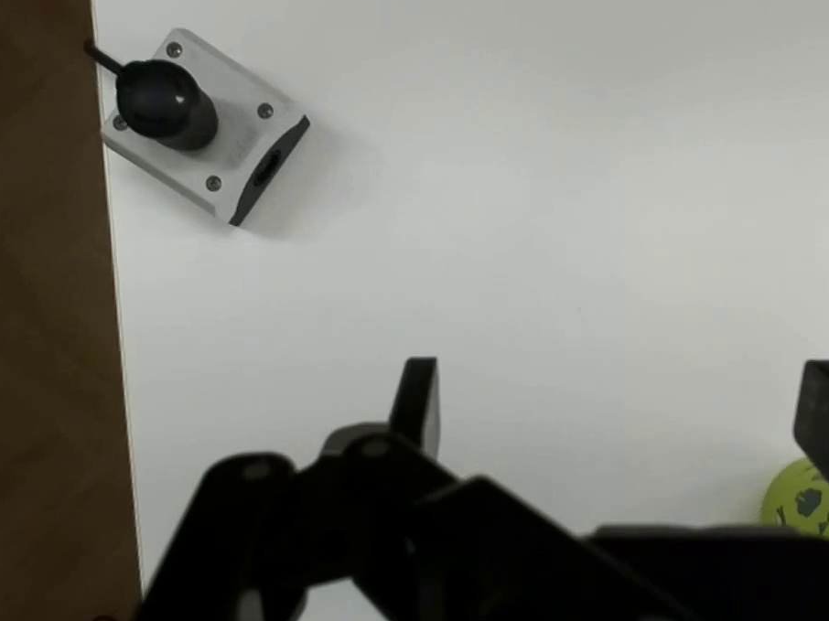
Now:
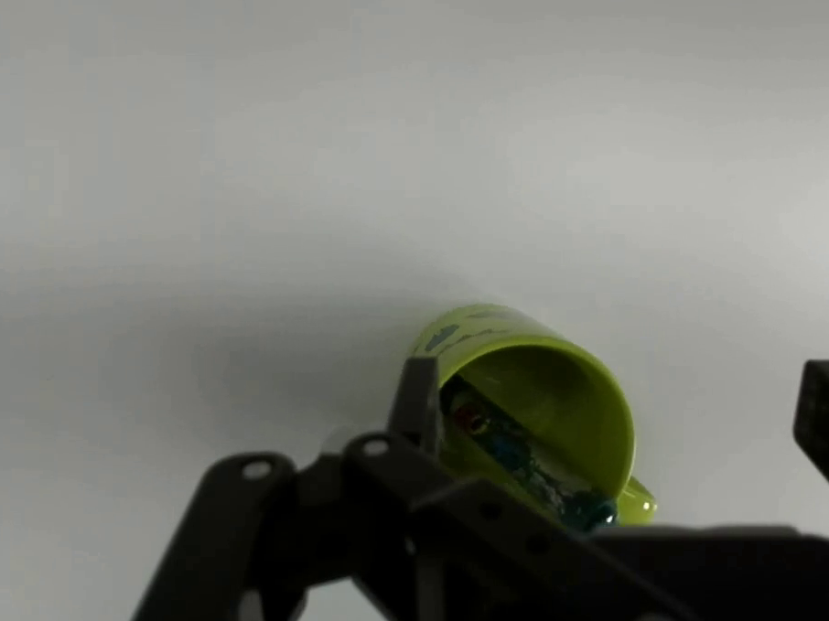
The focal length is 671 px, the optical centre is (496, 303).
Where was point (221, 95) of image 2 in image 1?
[593, 381]
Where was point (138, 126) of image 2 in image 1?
[550, 421]
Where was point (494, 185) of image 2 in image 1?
[784, 372]
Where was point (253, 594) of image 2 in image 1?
on the gripper
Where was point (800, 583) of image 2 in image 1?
on the gripper
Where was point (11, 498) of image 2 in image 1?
out of view
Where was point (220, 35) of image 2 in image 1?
[581, 344]
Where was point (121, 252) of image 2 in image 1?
[562, 507]
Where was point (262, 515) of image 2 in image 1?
on the gripper
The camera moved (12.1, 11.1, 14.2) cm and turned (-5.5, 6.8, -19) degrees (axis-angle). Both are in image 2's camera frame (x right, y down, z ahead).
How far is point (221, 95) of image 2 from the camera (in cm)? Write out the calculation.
Same point in image 1: (593, 381)
Lens distortion: small
Without the rotation = (593, 381) rotated by (5.5, -6.8, 19) degrees = (494, 331)
Disparity in x = 494 − 221 = 273 px
Pixels from centre = 494 − 496 = -2 px
Depth = (focal length × move right − pixels from centre × move ahead) / disparity = (671 × 12.1 − (-2) × 14.2) / 273 = (8119.1 − (-28.4)) / 273 = 8147.5 / 273 = 29.8 cm
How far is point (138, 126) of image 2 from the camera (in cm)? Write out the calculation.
Same point in image 1: (550, 421)
Lens distortion: small
Without the rotation = (550, 421) rotated by (5.5, -6.8, 19) degrees = (441, 355)
Disparity in x = 441 − 138 = 303 px
Pixels from centre = 441 − 496 = -55 px
Depth = (focal length × move right − pixels from centre × move ahead) / disparity = (671 × 12.1 − (-55) × 14.2) / 303 = (8119.1 − (-781)) / 303 = 8900.1 / 303 = 29.4 cm
